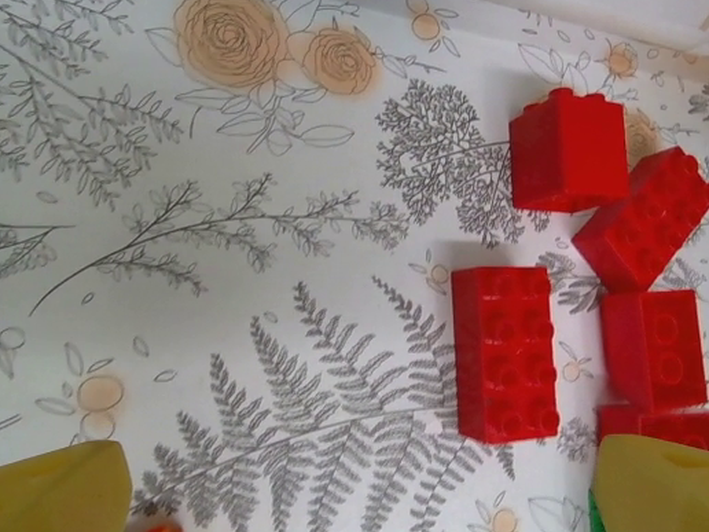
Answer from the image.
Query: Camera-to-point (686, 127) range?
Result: around 265 millimeters
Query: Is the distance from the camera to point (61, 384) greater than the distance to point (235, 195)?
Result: no
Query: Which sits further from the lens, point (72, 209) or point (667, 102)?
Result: point (667, 102)
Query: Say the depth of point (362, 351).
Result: around 195 millimeters
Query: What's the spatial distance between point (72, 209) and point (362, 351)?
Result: around 108 millimeters
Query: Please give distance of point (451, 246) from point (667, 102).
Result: around 146 millimeters
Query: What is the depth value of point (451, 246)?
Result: around 212 millimeters
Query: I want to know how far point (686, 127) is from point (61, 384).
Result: around 295 millimeters
